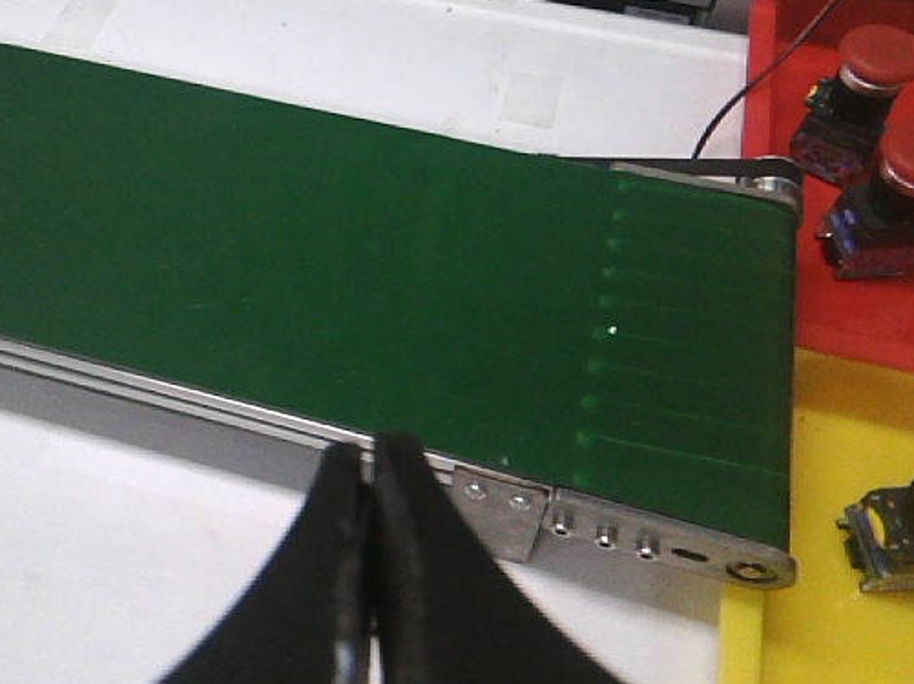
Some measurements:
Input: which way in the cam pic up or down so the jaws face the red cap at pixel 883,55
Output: up
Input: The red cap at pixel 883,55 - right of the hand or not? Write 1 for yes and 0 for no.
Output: 1
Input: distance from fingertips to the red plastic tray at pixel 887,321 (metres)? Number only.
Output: 0.383
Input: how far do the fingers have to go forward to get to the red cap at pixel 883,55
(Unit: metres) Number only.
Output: 0.323
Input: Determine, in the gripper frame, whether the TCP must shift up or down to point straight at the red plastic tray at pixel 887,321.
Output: down
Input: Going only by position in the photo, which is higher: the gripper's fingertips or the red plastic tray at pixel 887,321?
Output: the red plastic tray at pixel 887,321
